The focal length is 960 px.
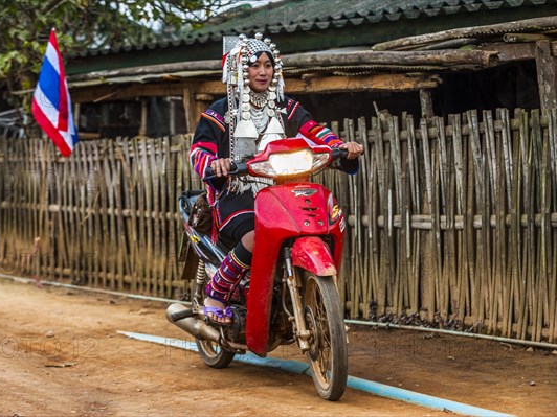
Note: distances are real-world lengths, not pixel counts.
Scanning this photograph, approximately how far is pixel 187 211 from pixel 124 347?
52.8 inches

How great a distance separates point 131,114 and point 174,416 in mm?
10439

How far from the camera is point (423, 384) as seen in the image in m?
5.71

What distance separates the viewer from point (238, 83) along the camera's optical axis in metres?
5.81

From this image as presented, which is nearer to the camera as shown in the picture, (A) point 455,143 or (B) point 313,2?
(A) point 455,143

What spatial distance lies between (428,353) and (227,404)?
1.97 metres

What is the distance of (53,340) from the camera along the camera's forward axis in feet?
24.6

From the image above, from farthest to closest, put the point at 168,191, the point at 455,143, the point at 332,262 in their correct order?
1. the point at 168,191
2. the point at 455,143
3. the point at 332,262

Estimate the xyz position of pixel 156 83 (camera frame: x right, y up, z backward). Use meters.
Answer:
(-1.39, 1.43, -10.92)

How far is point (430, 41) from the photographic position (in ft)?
25.8

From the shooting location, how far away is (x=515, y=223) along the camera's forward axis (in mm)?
6737

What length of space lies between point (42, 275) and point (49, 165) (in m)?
1.38

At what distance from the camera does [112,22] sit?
1382 cm

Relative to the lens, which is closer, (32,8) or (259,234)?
(259,234)

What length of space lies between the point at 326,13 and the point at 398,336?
5.02 metres

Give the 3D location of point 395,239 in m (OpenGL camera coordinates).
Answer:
(0.93, -0.25, -7.69)

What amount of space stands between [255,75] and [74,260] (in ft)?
19.6

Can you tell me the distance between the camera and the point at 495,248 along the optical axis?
6.92 meters

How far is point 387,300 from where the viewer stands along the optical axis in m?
7.74

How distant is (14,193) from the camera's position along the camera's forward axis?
39.8 feet

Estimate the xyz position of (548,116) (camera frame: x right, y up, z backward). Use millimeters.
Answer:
(1821, 623, -6512)

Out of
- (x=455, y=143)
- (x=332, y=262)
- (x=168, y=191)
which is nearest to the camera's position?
(x=332, y=262)
